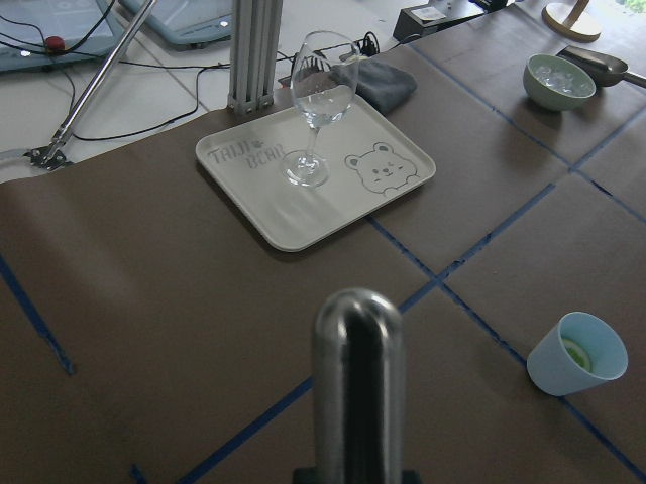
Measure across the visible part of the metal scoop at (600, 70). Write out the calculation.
Actual size: about 6.3 cm
Edge pixels: (597, 85), (605, 55)
Size in the image = sqrt((605 - 597)^2 + (85 - 55)^2) = 31 px
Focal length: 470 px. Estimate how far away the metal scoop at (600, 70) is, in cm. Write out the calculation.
Distance = focal length * actual size / size in the image = 470 * 6.3 / 31 = 95.5 cm
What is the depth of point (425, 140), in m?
0.71
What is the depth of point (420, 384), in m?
0.46
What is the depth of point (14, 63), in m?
0.81
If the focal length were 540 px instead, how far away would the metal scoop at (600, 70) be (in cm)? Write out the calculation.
Distance = focal length * actual size / size in the image = 540 * 6.3 / 31 = 109.7 cm
